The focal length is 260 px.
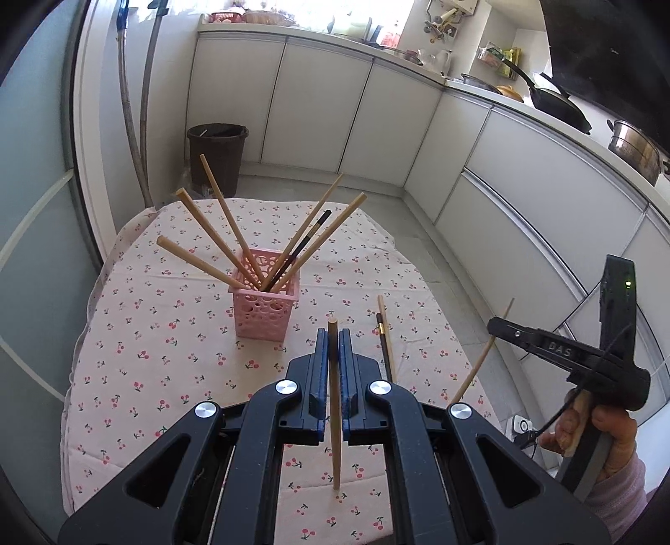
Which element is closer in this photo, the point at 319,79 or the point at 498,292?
the point at 498,292

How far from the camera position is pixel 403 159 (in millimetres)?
1294

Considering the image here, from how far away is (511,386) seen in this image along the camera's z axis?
0.690m

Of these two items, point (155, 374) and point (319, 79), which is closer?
point (155, 374)

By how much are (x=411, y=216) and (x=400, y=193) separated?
0.197 meters

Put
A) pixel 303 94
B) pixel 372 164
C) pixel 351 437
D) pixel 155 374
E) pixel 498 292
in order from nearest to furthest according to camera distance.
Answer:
pixel 351 437 < pixel 155 374 < pixel 498 292 < pixel 303 94 < pixel 372 164

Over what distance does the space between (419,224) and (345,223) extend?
0.861 m

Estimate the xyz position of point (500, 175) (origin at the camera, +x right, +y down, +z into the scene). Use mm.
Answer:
(615, -367, 769)

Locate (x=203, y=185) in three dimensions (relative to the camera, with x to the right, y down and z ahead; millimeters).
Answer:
(-532, -356, 904)

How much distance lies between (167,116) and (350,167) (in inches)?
37.18

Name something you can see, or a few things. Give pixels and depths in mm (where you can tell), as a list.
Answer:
- dark waste bin [218, 155]: 839 mm
- wooden chopstick [335, 440]
- cherry-print tablecloth [168, 336]: 293 mm
- pink lattice basket [268, 310]: 294 mm

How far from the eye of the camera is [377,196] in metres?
1.432

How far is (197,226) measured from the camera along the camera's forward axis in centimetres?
46.3

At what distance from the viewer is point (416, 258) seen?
1.081 m

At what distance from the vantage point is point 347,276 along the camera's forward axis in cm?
47.1

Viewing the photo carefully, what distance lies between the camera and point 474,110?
838 millimetres

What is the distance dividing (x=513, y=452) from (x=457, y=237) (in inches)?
43.32

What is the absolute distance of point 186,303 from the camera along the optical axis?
33.9 cm
